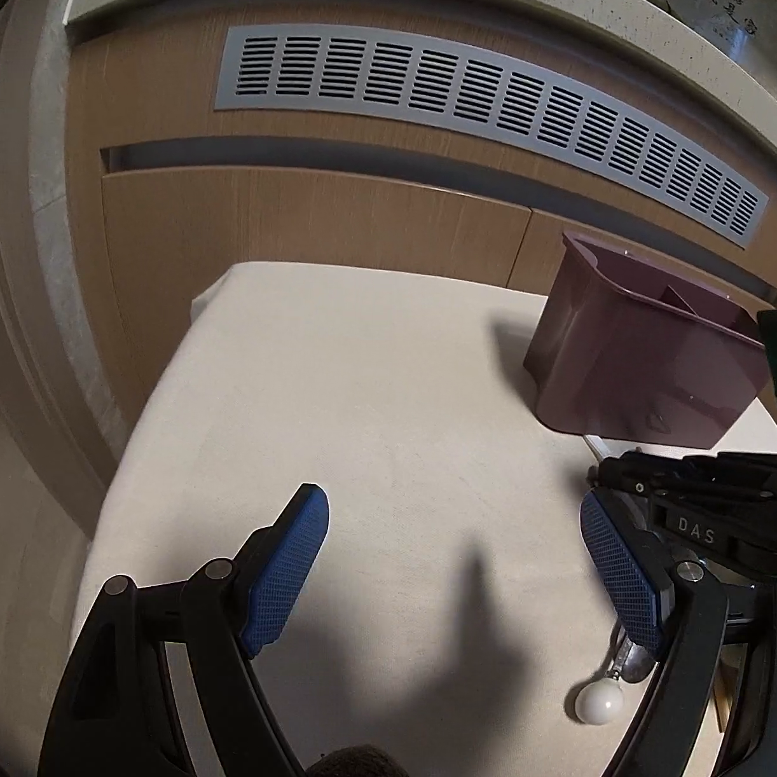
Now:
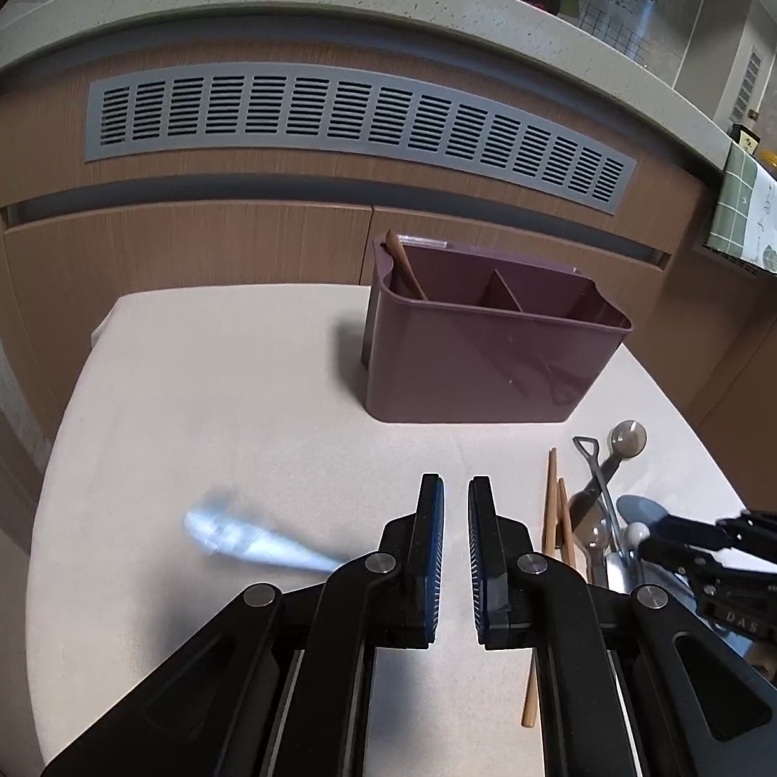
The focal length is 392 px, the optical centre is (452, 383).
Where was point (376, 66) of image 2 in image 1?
[550, 64]
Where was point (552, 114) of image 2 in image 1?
[703, 140]
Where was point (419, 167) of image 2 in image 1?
[583, 174]
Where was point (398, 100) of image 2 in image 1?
[569, 103]
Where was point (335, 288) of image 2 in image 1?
[485, 288]
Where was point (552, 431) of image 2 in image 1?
hidden
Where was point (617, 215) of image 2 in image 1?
[748, 249]
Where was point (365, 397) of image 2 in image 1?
[537, 401]
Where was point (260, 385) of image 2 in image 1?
[417, 375]
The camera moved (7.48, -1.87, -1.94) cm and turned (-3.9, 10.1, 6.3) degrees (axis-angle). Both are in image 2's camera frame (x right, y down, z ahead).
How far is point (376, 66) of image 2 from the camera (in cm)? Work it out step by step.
Same point in image 1: (550, 64)
Lens distortion: too large to triangulate
Depth: about 25.1 cm
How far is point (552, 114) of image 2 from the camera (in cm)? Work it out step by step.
Same point in image 1: (703, 140)
Lens distortion: too large to triangulate
Depth: about 32.5 cm
